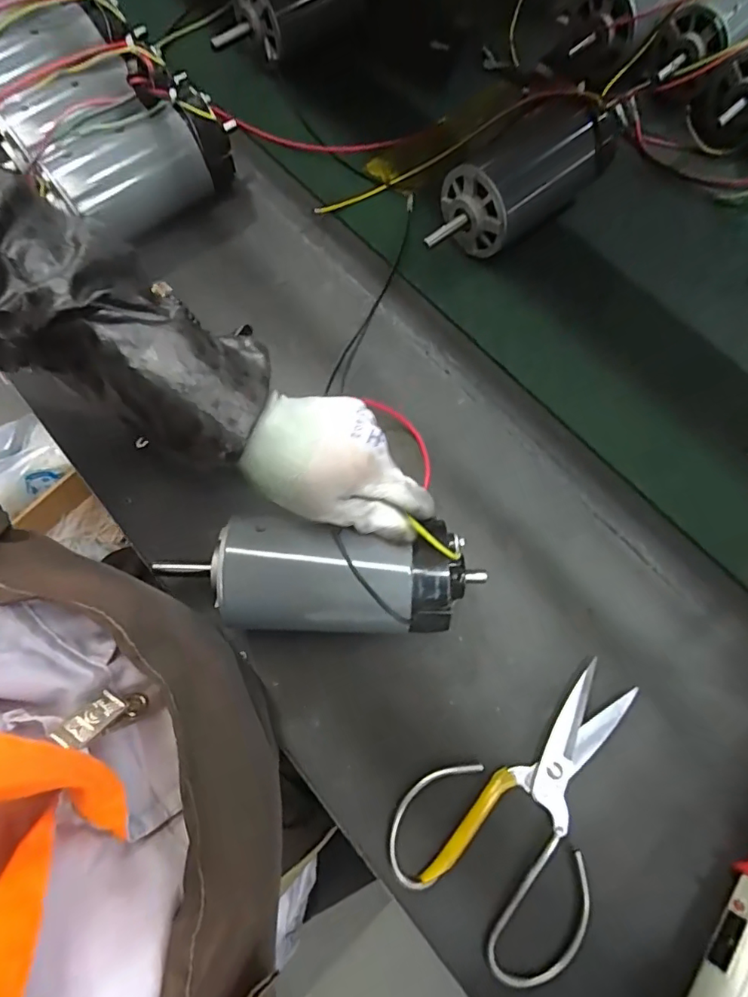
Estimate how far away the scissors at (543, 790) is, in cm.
34.7
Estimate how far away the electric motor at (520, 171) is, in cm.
49.0
